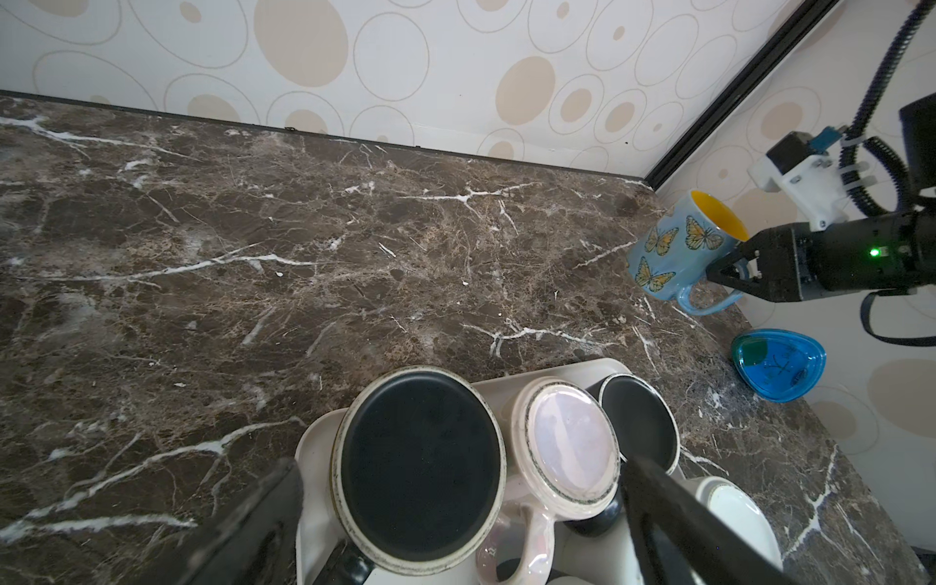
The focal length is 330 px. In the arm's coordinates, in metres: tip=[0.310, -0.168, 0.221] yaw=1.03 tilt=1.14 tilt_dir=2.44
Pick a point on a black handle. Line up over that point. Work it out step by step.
Black handle: pixel (349, 567)
Spot straight below the gripper: (398, 517)
Offset right in the image: about -0.019 m
Offset up in the image: about -0.019 m
Image right, in the arm's axes = (cos(yaw), sin(yaw)) = (cos(1.03), sin(1.03)) = (0.515, 0.857)
Image up, in the arm's axes = (-sin(yaw), cos(yaw)) = (-0.857, 0.515)
Move = offset right * image right + offset up * image up = -0.019 * (0.515, 0.857) + (-0.019) * (-0.857, 0.515) = (0.006, -0.026) m
Target = tip + move = (0.310, -0.168) + (0.006, -0.026) = (0.316, -0.194) m
Length of the move = sqrt(0.006^2 + (-0.026)^2) = 0.027 m
Lined up to begin with (within 0.02 m)? 0.027 >= 0.02, so no
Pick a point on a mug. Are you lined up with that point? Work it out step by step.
Mug: pixel (700, 230)
Spot straight below the gripper: (398, 517)
Offset right in the image: about 0.302 m
Offset up in the image: about 0.253 m
Image right, in the arm's axes = (cos(yaw), sin(yaw)) = (cos(1.03), sin(1.03)) = (0.515, 0.857)
Image up, in the arm's axes = (-sin(yaw), cos(yaw)) = (-0.857, 0.515)
Move = offset right * image right + offset up * image up = 0.302 * (0.515, 0.857) + 0.253 * (-0.857, 0.515) = (-0.061, 0.389) m
Target = tip + move = (0.310, -0.168) + (-0.061, 0.389) = (0.249, 0.221) m
Length of the move = sqrt((-0.061)^2 + 0.389^2) = 0.394 m
Lined up (within 0.02 m)? 0.394 >= 0.02, so no
